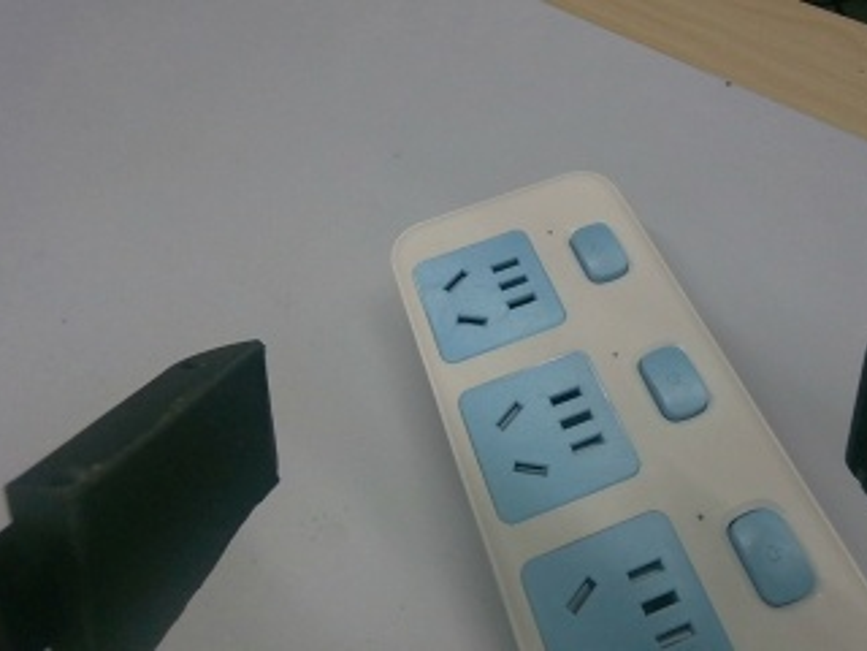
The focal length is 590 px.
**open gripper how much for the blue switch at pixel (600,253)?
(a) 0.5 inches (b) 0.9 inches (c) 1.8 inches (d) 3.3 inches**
(a) 0.5 inches

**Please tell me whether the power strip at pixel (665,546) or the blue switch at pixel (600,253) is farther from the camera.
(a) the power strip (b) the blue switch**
(b) the blue switch

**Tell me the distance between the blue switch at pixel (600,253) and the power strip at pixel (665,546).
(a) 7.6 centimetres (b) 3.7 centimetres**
(a) 7.6 centimetres

